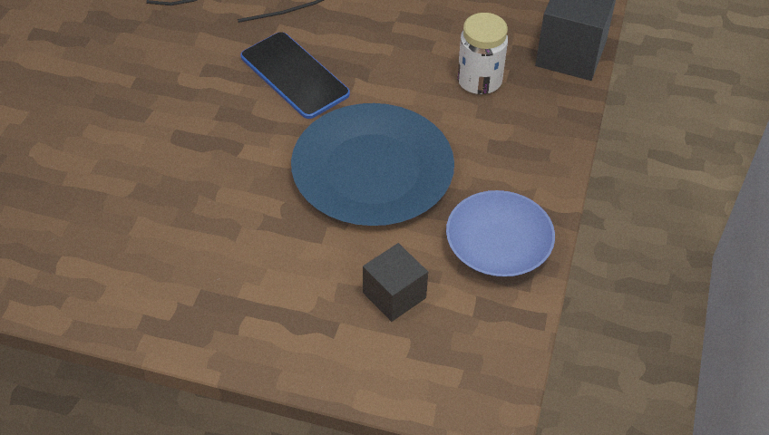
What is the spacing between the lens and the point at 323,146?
4.611 feet

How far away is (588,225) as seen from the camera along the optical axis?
7.807 feet

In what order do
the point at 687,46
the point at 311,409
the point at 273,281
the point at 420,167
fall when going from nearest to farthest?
1. the point at 311,409
2. the point at 273,281
3. the point at 420,167
4. the point at 687,46

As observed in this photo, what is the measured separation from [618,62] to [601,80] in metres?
1.236

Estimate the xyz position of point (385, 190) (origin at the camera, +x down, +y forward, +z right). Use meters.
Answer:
(-0.033, 1.368, 0.002)

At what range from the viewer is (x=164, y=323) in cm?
124.8

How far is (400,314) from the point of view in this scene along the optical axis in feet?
4.127

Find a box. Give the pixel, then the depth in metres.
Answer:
(574, 36), 1.451 metres

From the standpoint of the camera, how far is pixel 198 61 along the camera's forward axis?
59.47 inches

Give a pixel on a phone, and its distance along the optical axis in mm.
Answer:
(295, 75), 1484 mm

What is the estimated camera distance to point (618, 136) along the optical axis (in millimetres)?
2541

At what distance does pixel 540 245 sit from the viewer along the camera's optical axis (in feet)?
4.295

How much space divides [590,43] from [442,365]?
1.617 ft

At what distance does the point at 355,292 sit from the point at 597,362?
1014mm

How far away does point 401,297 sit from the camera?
48.49 inches

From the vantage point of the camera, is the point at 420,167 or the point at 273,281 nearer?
the point at 273,281

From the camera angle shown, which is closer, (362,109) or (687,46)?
(362,109)

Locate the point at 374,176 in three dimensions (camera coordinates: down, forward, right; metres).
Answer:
(-0.051, 1.383, -0.012)

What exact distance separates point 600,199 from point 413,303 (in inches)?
49.17
